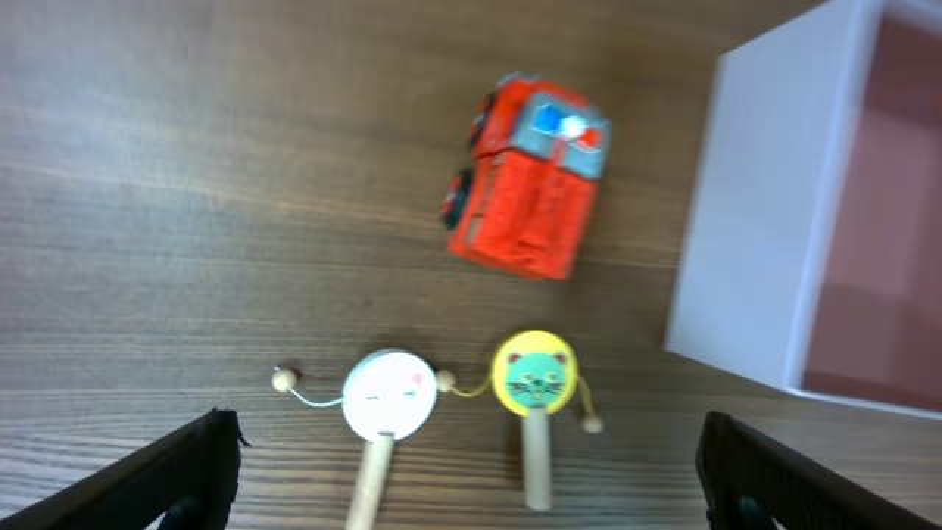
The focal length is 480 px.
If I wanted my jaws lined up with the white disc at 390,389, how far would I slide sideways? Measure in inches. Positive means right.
-1.6
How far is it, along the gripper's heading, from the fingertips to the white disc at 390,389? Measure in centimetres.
12.3
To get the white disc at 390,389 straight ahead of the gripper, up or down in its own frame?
down
